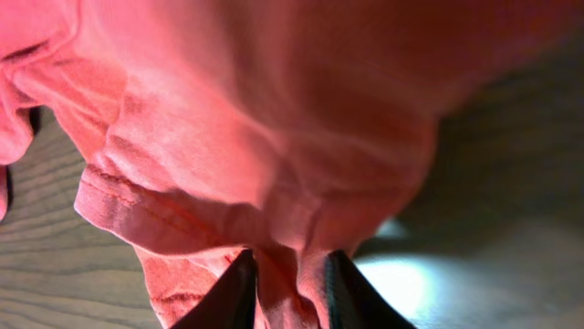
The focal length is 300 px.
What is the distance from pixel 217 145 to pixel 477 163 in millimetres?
76

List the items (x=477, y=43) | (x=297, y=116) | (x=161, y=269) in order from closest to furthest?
1. (x=477, y=43)
2. (x=297, y=116)
3. (x=161, y=269)

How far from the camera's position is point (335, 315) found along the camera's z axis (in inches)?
3.10

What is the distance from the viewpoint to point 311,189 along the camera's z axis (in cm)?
9.1

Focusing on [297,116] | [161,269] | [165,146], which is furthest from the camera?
[161,269]

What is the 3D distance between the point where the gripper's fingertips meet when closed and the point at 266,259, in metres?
0.012

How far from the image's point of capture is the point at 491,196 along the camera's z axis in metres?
0.076

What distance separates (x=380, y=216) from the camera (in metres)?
0.087

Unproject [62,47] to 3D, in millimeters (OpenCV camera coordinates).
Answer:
(-87, -44, 112)

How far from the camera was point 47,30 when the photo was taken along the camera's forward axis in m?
0.111

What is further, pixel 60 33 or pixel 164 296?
pixel 164 296

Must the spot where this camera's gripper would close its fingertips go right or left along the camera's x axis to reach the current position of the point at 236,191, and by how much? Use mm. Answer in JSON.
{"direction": "left", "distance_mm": 18}

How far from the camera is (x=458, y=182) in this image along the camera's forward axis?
0.077m

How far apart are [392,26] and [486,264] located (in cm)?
6.9

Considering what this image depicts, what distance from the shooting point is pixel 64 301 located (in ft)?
0.615

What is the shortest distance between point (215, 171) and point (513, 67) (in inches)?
3.43

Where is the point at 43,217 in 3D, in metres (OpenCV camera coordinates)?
(-0.135, 0.030, 0.160)

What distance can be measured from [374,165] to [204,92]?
56 mm

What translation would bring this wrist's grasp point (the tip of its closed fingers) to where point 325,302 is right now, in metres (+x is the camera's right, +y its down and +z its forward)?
(0.012, 0.011, 0.004)

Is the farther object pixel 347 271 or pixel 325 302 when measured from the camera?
pixel 325 302

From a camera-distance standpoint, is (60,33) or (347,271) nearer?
(347,271)

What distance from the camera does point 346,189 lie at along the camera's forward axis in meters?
0.088

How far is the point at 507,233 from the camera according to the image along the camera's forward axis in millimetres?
77

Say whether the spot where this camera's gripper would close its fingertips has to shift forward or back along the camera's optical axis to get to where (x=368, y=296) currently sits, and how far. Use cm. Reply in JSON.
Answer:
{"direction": "back", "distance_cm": 2.9}

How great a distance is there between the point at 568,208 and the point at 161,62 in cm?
11.9

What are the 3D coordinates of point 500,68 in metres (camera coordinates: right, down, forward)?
(0.047, -0.021, 0.065)

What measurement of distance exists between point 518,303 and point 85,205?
0.516 ft
